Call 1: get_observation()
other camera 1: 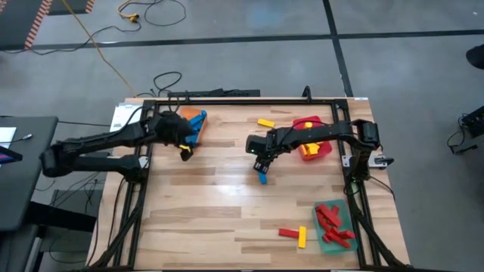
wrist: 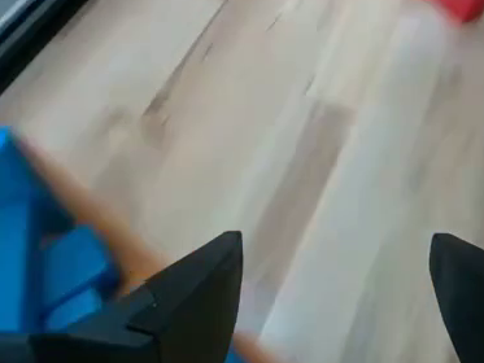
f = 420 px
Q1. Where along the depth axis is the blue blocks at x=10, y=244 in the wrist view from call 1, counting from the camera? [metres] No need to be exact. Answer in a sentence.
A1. That's 0.21 meters.

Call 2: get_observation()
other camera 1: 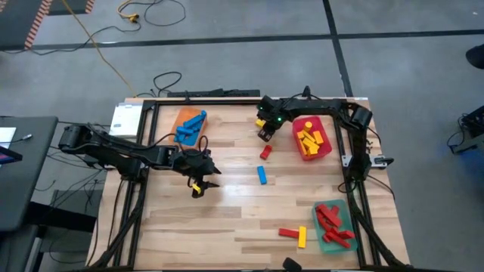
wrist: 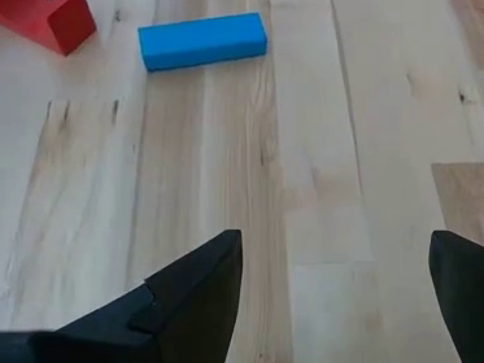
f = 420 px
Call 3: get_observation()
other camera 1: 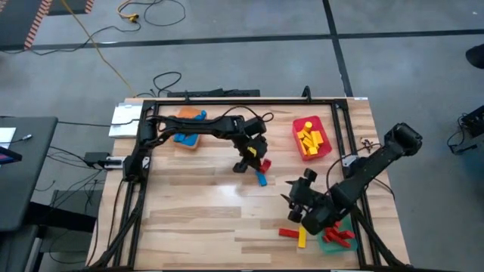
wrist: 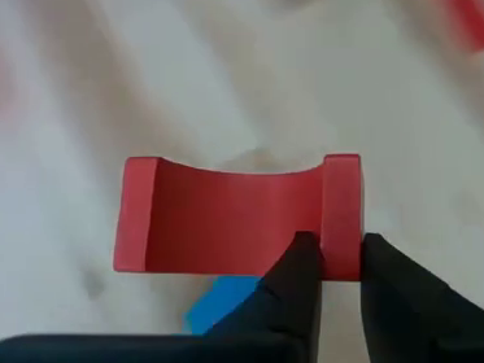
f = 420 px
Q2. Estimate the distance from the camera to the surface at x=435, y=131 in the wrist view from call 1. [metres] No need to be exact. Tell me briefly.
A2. Approximately 0.27 meters.

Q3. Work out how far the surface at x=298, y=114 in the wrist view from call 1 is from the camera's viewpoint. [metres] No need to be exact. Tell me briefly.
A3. Depth: 0.28 meters.

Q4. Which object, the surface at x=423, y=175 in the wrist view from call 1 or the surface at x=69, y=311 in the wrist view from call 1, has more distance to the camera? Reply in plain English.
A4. The surface at x=423, y=175 in the wrist view from call 1, by depth.

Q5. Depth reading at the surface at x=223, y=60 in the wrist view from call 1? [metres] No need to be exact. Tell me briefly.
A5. Roughly 0.31 meters.

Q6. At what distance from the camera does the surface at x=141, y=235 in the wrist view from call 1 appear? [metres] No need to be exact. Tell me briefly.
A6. 0.26 meters from the camera.

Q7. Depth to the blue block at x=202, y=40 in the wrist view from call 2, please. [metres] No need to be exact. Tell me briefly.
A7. Estimated at 0.26 meters.

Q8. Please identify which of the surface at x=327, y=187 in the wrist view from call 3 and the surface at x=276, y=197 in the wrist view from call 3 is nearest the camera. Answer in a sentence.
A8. It's the surface at x=327, y=187 in the wrist view from call 3.

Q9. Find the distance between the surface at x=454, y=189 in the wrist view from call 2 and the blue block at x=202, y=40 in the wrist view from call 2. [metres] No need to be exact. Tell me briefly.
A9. 0.17 meters or so.

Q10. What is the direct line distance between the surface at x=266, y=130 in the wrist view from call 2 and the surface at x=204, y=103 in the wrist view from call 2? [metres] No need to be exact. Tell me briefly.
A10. Best guess: 0.04 meters.

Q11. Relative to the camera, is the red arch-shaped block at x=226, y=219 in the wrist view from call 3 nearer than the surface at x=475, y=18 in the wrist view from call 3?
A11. yep

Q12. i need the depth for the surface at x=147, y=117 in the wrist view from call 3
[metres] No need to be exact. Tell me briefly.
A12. 0.22 meters from the camera.

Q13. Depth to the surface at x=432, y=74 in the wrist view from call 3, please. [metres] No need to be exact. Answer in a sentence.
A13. It's about 0.26 meters away.

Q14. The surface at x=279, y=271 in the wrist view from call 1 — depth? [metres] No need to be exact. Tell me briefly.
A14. Close to 0.24 meters.

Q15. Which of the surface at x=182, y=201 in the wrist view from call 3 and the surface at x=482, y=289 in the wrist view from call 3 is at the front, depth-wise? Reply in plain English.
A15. The surface at x=182, y=201 in the wrist view from call 3, I think.

